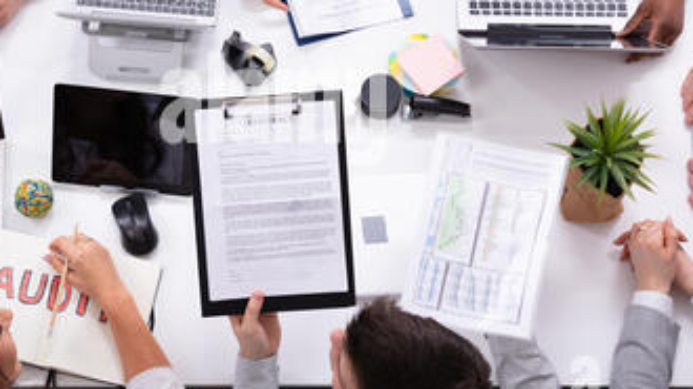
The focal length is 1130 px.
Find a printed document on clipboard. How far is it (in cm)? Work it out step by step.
Location: (271, 202)
Opposite edges: (267, 97), (278, 310)
Size in pixels = √((278 − 267)² + (310 − 97)²) = 213 px
Real size ≈ 30.2 cm
Depth = focal length × real size / size in pixels = 1130 × 30.2 / 213 = 160.2 cm
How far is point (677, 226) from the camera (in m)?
1.728
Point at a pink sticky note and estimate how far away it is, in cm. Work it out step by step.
Location: (429, 66)
Opposite edges: (397, 57), (463, 74)
Size in pixels = √((463 − 397)² + (74 − 57)²) = 68 px
Real size ≈ 10.6 cm
Depth = focal length × real size / size in pixels = 1130 × 10.6 / 68 = 176.1 cm
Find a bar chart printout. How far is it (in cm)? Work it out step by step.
Location: (484, 236)
Opposite edges: (463, 326), (502, 146)
Size in pixels = √((502 − 463)² + (326 − 146)²) = 184 px
Real size ≈ 27.1 cm
Depth = focal length × real size / size in pixels = 1130 × 27.1 / 184 = 166.4 cm
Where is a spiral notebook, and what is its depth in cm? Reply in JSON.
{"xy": [76, 312], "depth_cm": 168.2}
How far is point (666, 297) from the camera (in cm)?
163.8
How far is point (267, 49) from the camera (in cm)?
183.4
